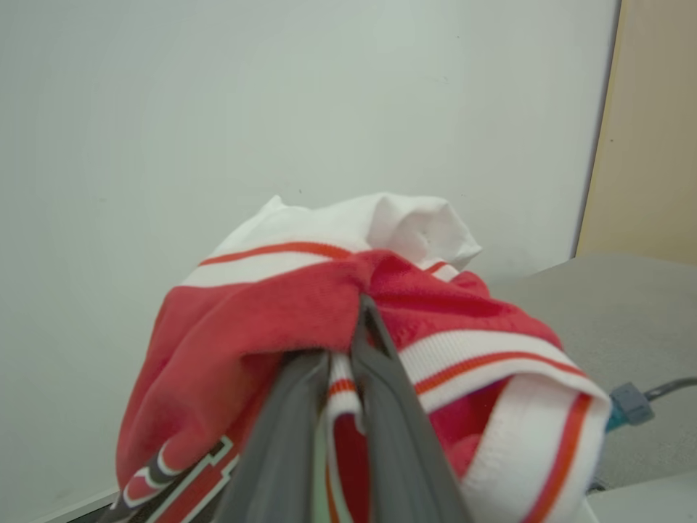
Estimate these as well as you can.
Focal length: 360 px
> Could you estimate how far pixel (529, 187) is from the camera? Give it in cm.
125.2
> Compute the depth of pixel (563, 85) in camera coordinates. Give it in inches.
47.9
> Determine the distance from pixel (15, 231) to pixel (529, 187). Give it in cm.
136.3
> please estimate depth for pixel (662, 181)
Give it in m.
1.204
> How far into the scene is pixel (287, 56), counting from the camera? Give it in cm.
64.0
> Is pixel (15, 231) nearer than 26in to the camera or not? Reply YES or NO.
YES
